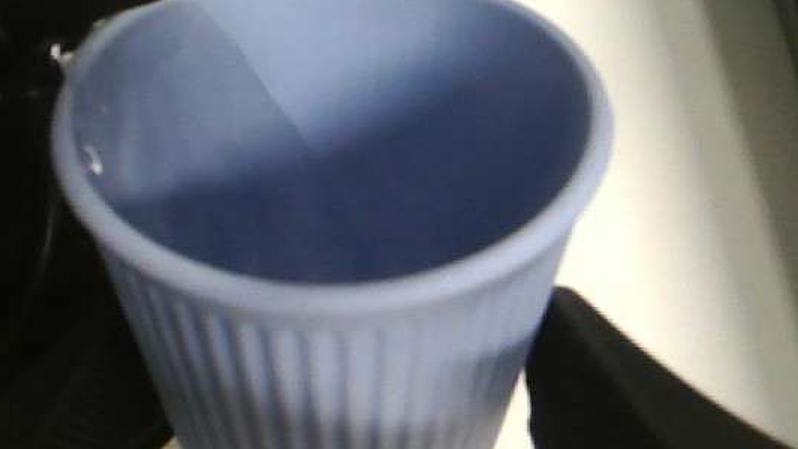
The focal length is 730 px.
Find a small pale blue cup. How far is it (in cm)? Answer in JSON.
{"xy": [330, 171], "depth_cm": 17.7}
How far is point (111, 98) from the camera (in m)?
0.132
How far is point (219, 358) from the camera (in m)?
0.088
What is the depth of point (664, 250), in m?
0.351
